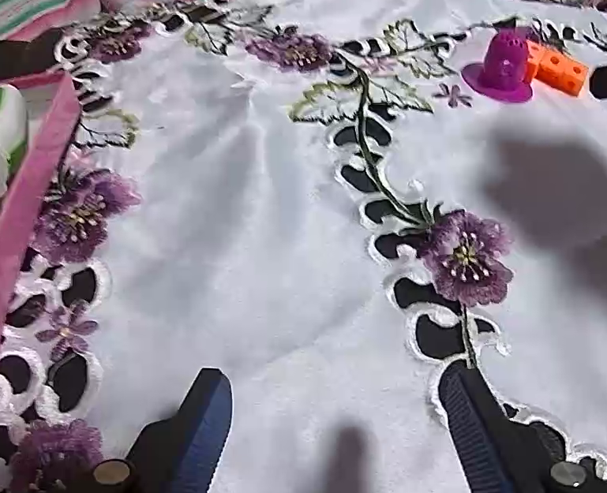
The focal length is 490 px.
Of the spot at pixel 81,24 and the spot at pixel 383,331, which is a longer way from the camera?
spot at pixel 81,24
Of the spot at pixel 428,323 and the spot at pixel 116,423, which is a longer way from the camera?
spot at pixel 428,323
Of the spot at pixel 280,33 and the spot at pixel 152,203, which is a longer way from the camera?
spot at pixel 280,33
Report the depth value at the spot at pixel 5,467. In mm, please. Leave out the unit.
138
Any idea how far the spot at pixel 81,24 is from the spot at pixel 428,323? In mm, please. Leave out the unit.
385
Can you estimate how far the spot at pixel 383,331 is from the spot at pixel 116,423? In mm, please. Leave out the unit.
108
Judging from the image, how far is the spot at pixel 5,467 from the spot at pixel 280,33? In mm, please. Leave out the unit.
344
